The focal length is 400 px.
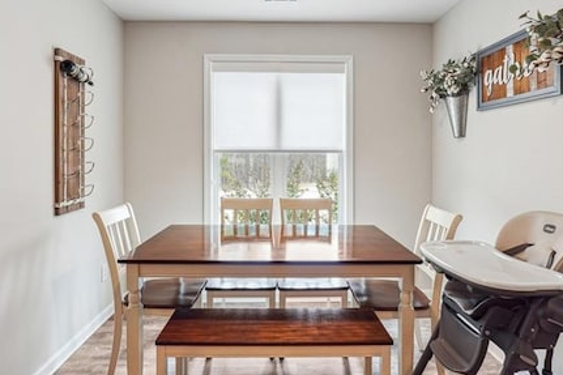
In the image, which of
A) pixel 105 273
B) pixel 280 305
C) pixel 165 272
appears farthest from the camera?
pixel 105 273

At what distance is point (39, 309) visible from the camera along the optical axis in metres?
2.31

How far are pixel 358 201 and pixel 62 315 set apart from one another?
245 cm

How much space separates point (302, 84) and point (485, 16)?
153 centimetres

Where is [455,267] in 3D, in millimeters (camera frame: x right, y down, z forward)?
(699, 317, 1617)

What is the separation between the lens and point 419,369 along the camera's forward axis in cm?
188

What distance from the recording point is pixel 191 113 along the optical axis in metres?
3.52

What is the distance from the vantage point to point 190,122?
3.53 m

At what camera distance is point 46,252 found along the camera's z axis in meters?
2.36

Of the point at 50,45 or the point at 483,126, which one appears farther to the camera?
the point at 483,126

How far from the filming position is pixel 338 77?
11.7ft

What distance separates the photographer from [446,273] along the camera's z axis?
1.66 meters

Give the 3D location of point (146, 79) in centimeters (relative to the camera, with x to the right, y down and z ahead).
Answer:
(-121, -98, 349)

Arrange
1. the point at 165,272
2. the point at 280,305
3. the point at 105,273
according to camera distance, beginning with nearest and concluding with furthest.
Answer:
1. the point at 165,272
2. the point at 280,305
3. the point at 105,273

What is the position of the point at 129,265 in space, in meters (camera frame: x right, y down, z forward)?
(-0.76, 0.39, 2.01)

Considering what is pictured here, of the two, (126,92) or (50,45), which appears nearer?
(50,45)

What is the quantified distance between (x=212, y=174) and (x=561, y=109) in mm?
2610

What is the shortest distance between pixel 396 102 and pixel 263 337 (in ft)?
8.24

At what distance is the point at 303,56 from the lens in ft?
11.5

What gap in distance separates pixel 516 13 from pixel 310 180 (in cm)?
203

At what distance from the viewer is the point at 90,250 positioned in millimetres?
2959

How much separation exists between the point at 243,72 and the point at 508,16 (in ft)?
6.84

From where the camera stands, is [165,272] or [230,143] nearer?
[165,272]
